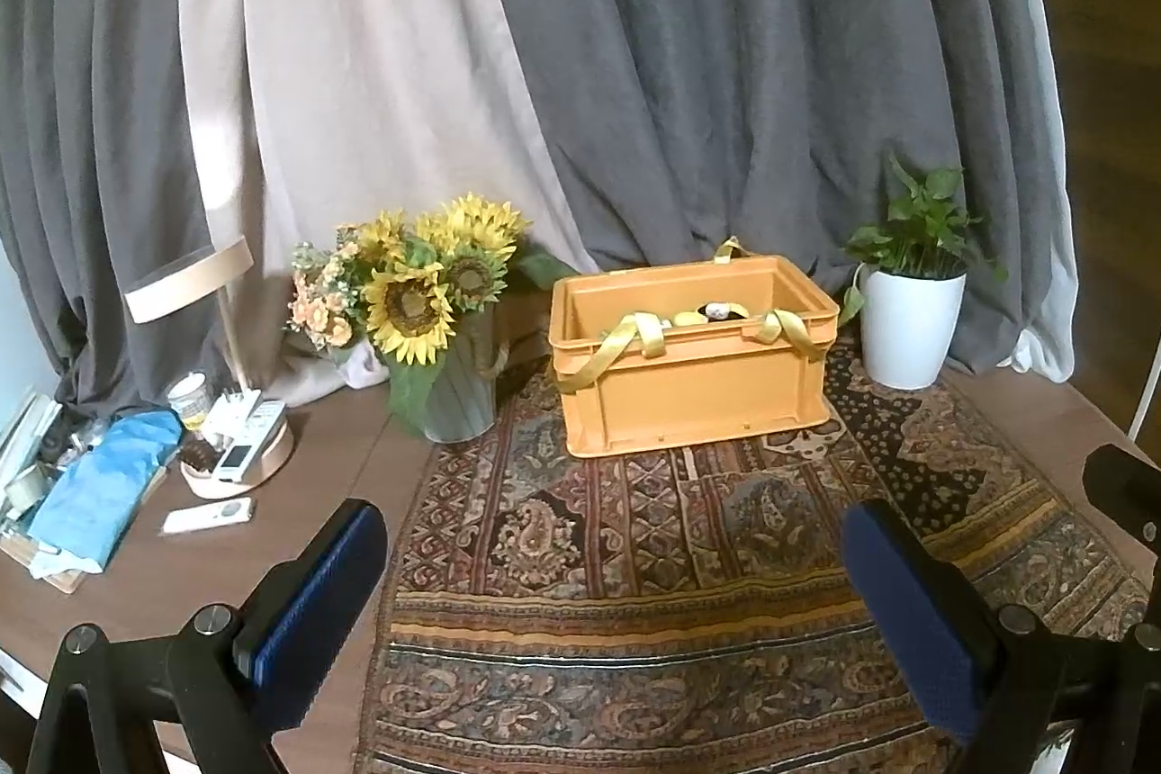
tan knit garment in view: no
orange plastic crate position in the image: (691, 376)
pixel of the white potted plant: (913, 310)
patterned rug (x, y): (673, 598)
